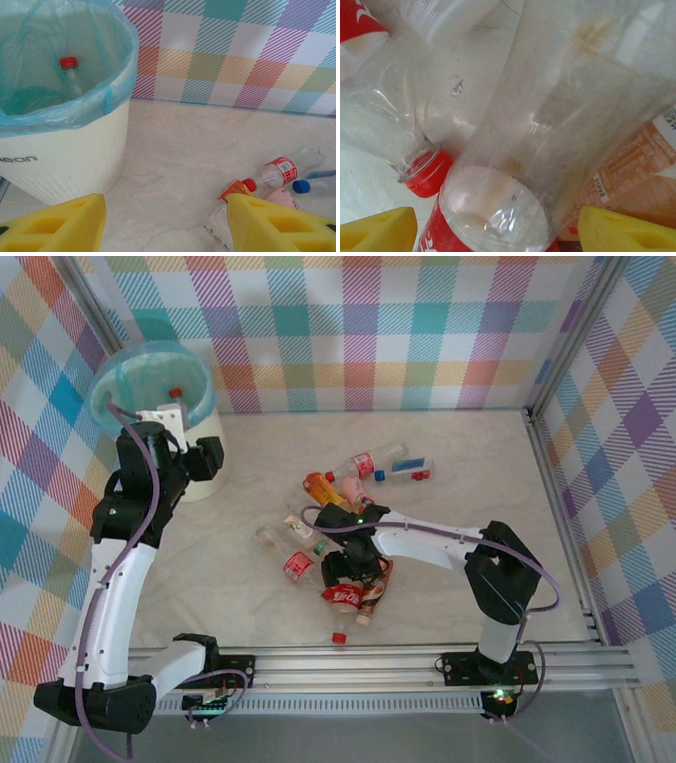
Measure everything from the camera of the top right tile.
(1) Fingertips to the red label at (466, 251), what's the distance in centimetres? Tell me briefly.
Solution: About 1.8 cm from the red label at (466, 251).
